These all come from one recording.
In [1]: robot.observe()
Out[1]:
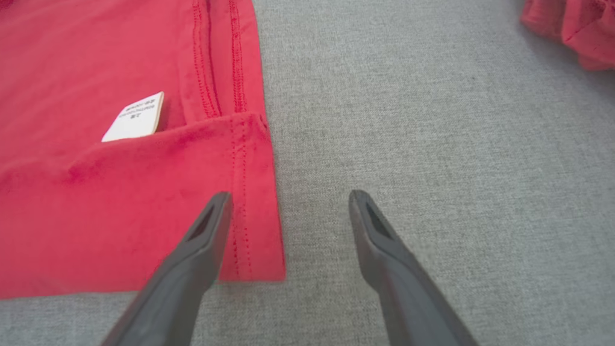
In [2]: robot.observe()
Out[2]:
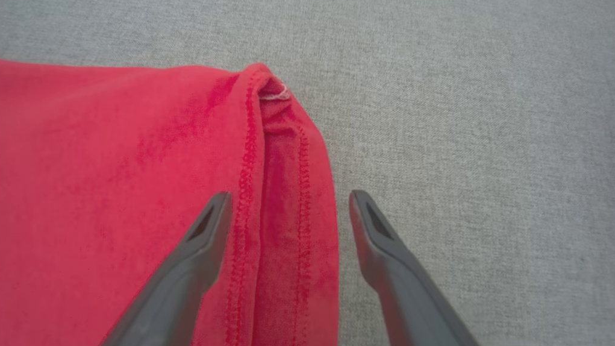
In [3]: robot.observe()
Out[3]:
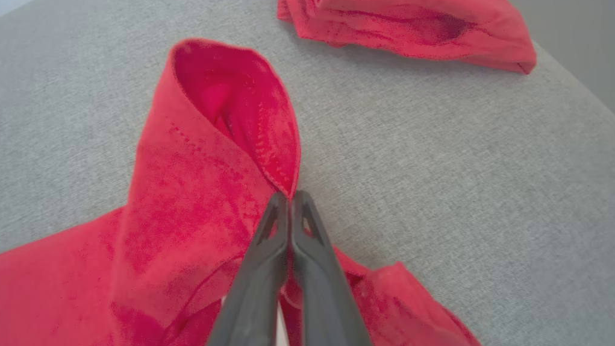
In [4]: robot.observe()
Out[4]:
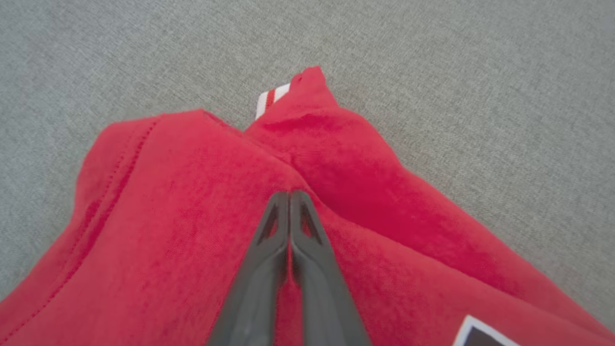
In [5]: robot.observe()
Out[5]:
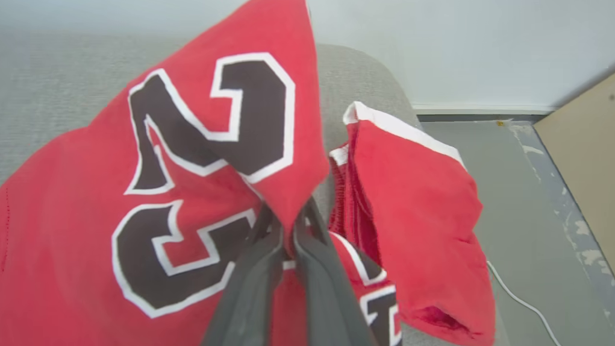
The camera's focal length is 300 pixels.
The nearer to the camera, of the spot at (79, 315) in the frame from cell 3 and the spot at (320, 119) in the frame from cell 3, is the spot at (79, 315) in the frame from cell 3.
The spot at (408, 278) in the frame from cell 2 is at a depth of 7.2 centimeters.
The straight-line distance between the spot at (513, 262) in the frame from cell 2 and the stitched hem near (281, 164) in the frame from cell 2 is 10.9 centimeters.
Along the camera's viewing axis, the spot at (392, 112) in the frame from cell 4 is 14.4 centimeters out.
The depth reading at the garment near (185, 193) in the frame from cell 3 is 12.4 centimeters.
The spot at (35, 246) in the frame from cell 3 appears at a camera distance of 14.0 centimeters.
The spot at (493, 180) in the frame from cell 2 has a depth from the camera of 13.7 centimeters.
